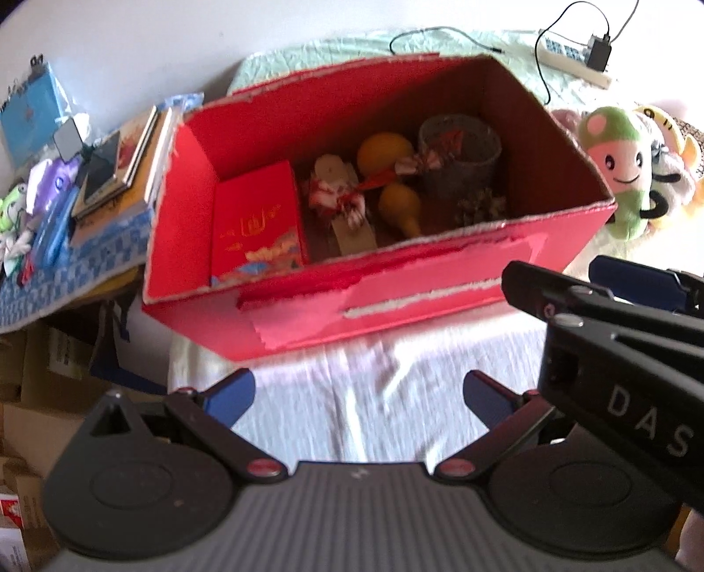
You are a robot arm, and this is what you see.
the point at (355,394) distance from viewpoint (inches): 10
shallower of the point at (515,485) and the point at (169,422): point at (515,485)
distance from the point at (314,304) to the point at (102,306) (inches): 37
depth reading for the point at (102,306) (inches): 30
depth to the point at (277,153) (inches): 12
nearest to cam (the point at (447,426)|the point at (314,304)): point at (314,304)
